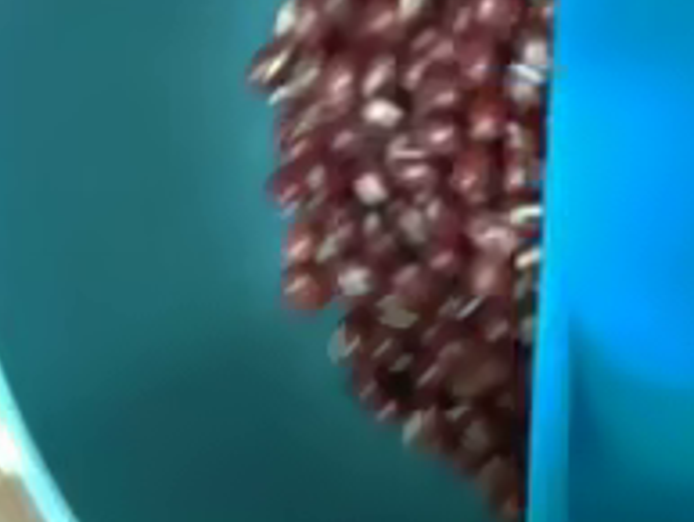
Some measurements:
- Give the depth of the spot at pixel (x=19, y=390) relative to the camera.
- roughly 0.135 metres
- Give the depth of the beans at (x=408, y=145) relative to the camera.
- roughly 0.166 metres
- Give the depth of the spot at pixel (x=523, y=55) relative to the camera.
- roughly 0.159 metres
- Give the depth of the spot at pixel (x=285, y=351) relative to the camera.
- roughly 0.170 metres
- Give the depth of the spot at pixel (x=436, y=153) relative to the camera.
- roughly 0.165 metres
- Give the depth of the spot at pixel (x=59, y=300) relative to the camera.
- roughly 0.142 metres
